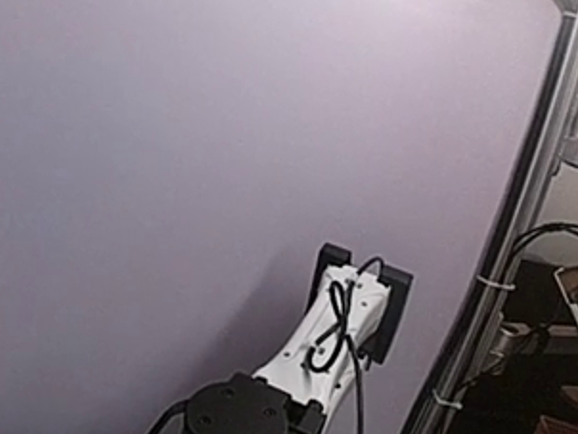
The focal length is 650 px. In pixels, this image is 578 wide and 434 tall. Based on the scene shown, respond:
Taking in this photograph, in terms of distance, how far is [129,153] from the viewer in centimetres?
66.1

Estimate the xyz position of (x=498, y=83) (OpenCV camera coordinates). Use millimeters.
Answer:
(235, -151, 690)

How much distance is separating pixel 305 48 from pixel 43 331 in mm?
435

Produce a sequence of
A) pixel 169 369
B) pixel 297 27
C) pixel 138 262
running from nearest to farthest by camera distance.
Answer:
pixel 297 27, pixel 138 262, pixel 169 369

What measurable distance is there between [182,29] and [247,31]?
0.07m

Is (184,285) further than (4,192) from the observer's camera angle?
Yes

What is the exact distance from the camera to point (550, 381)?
5.582 feet

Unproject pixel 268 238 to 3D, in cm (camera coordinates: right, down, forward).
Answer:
(-2.2, 2.3, 70.9)

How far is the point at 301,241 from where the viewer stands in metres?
0.72

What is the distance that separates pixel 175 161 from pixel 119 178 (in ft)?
0.20

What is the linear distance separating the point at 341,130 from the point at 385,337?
0.22 m

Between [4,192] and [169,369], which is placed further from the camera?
[169,369]

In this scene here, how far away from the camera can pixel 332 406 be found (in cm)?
51.8

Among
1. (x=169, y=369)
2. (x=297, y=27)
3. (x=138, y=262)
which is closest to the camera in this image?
(x=297, y=27)

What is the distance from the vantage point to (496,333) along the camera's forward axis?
0.76 meters

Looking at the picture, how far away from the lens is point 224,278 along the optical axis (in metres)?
0.72

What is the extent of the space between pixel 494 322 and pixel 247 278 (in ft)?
0.99

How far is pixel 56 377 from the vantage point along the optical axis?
28.59 inches

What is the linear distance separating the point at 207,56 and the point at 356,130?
0.17 meters

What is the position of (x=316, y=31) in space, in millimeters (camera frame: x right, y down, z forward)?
(31, -191, 649)

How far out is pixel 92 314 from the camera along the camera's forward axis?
27.88 inches

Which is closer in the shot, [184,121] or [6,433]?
[184,121]

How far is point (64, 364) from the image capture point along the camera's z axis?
0.72 meters
